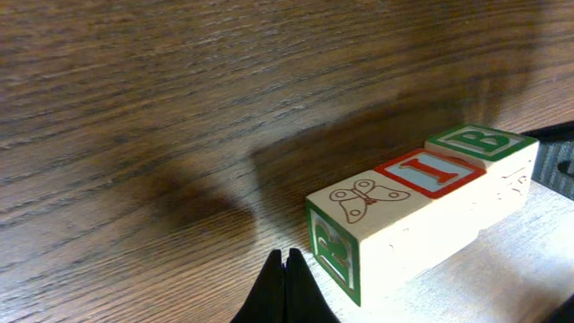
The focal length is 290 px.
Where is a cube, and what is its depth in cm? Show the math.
Pixel: (499, 151)
Opposite edges: (468, 125), (522, 205)
Size in the image = √((522 - 468)² + (205 - 125)²) = 97 px
Real size ≈ 4.0 cm
Distance = focal length × real size / size in the image = 290 × 4.0 / 97 = 12.0 cm
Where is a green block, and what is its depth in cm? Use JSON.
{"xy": [334, 242], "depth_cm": 9.5}
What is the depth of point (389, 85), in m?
0.108
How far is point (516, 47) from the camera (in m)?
0.137
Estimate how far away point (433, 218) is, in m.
0.094
